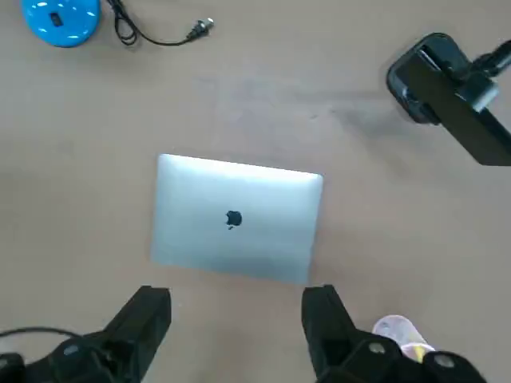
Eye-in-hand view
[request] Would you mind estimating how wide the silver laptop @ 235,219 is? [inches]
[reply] I'd say 8.2in.
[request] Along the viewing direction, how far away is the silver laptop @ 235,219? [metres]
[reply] About 0.576m from the camera.
